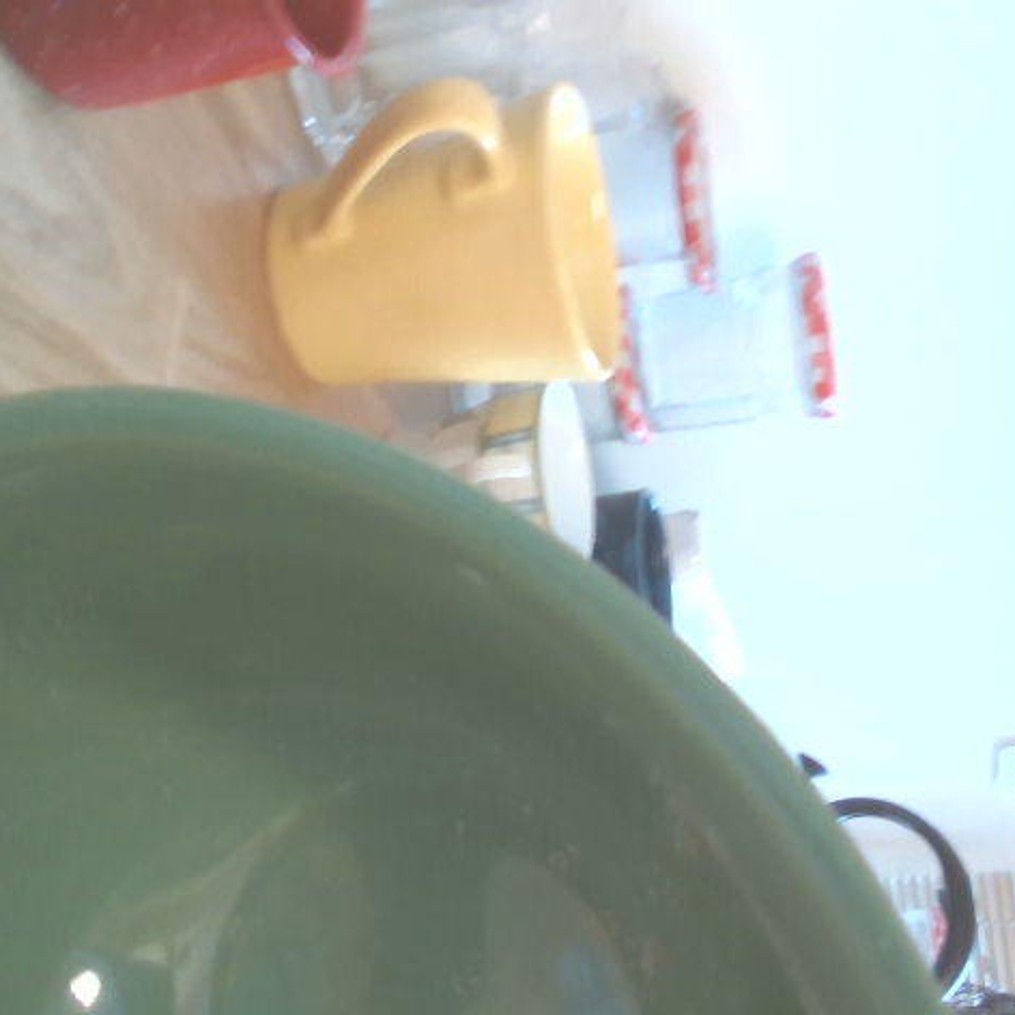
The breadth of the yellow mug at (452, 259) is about 13.1 centimetres.
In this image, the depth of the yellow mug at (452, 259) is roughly 43.1 centimetres.
